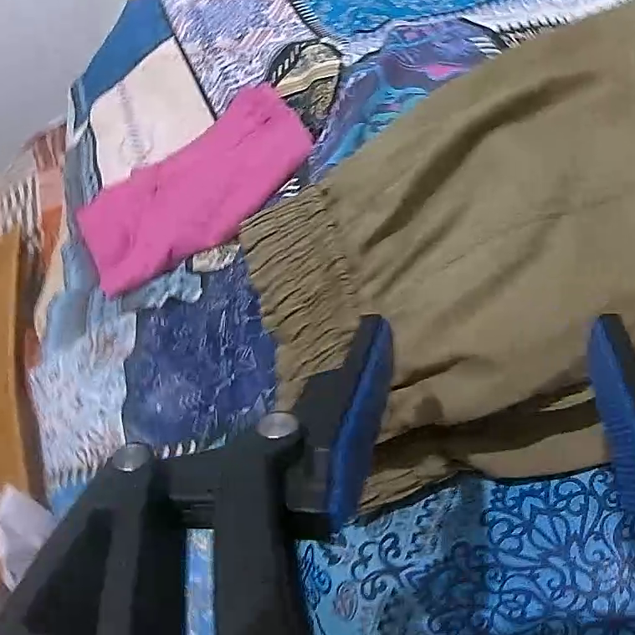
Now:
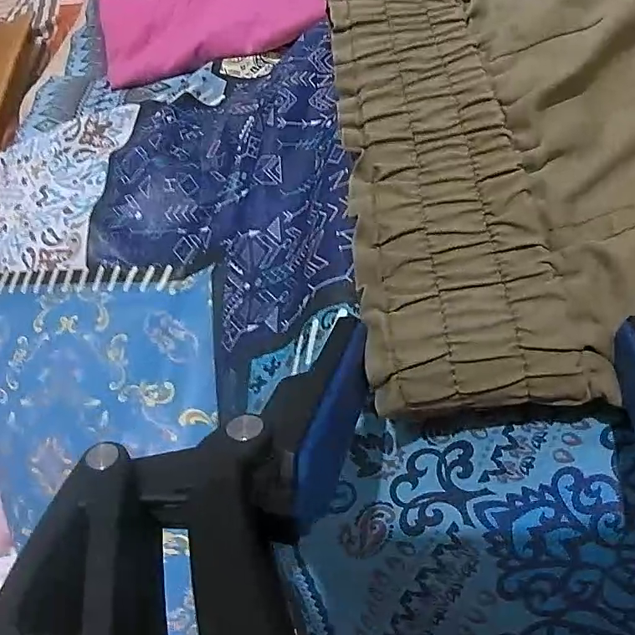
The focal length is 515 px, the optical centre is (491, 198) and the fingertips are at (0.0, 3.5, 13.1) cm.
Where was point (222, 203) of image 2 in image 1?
[219, 387]
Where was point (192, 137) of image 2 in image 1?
[184, 334]
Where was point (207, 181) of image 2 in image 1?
[204, 371]
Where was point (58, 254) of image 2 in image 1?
[104, 449]
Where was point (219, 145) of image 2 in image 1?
[206, 340]
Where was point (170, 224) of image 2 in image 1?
[184, 410]
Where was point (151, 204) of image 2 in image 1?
[166, 397]
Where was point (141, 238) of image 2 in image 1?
[165, 425]
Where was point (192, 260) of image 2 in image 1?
[208, 434]
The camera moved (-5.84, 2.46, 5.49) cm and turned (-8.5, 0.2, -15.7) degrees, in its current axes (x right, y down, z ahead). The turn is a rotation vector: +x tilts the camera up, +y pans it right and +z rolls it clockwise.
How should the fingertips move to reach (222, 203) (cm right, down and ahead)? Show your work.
Same point in image 1: (219, 387)
Lens distortion: too large to triangulate
Depth by eye ~ 23.7 cm
Right of the camera ~ -13.7 cm
Down from the camera ~ 0.3 cm
From the fingertips = (right, down, depth) - fingertips = (-13.7, 0.3, 23.7) - (0.0, 3.5, 13.1) = (-13.7, -3.2, 10.6) cm
Between the fingers? no
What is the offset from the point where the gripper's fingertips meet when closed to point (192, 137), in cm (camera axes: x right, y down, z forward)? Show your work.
Same point in image 1: (184, 334)
Lens distortion: too large to triangulate
Depth by eye ~ 26.7 cm
Right of the camera ~ -17.7 cm
Down from the camera ~ -3.6 cm
From the fingertips = (right, down, depth) - fingertips = (-17.7, -3.6, 26.7) - (0.0, 3.5, 13.1) = (-17.7, -7.1, 13.6) cm
Between the fingers? no
